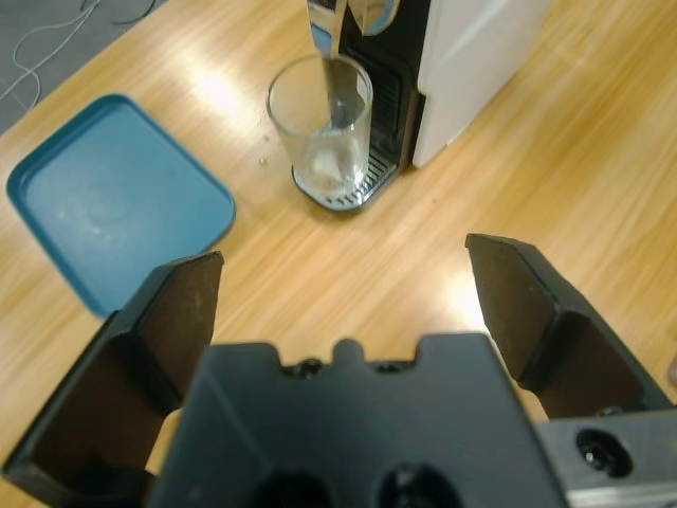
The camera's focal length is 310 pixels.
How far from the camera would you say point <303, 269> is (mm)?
Around 295 millimetres.
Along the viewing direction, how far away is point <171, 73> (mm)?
Around 370 millimetres.
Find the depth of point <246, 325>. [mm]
Around 284 millimetres.
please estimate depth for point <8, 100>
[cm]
Around 140 centimetres.
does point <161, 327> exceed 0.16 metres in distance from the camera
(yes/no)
No.
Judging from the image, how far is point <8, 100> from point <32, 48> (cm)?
Around 33 centimetres.
